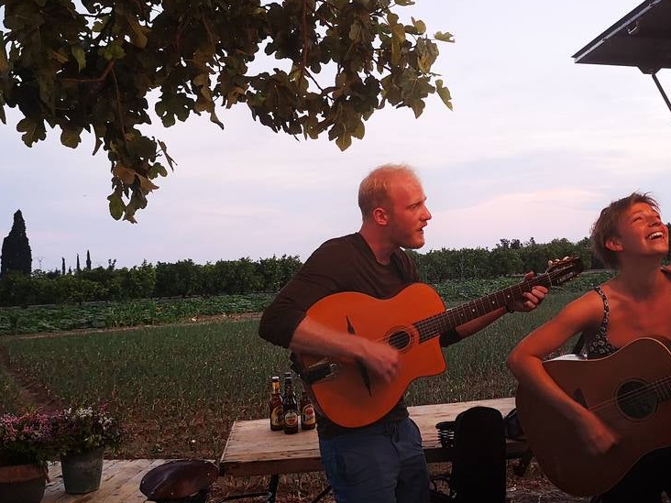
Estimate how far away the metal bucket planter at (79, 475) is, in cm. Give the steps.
Edges: (82, 451), (82, 494)
Actual span ≈ 27.1 cm
Span in the image = 494 − 451 = 43 px
Focal length ≈ 740 px
Distance = focal length × actual span ÷ span in the image = 740 × 27.1 ÷ 43 = 466.4 cm
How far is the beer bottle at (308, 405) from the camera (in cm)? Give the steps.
Edges: (303, 385), (304, 430)
Actual span ≈ 30.5 cm
Span in the image = √((304 − 303)² + (430 − 385)²) = 45 px
Distance = focal length × actual span ÷ span in the image = 740 × 30.5 ÷ 45 = 501.6 cm
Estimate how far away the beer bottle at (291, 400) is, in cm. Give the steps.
Edges: (290, 372), (290, 434)
Actual span ≈ 40.7 cm
Span in the image = 434 − 372 = 62 px
Distance = focal length × actual span ÷ span in the image = 740 × 40.7 ÷ 62 = 485.8 cm
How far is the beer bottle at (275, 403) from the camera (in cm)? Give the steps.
Edges: (274, 375), (276, 431)
Actual span ≈ 37.8 cm
Span in the image = √((276 − 274)² + (431 − 375)²) = 56 px
Distance = focal length × actual span ÷ span in the image = 740 × 37.8 ÷ 56 = 499.5 cm
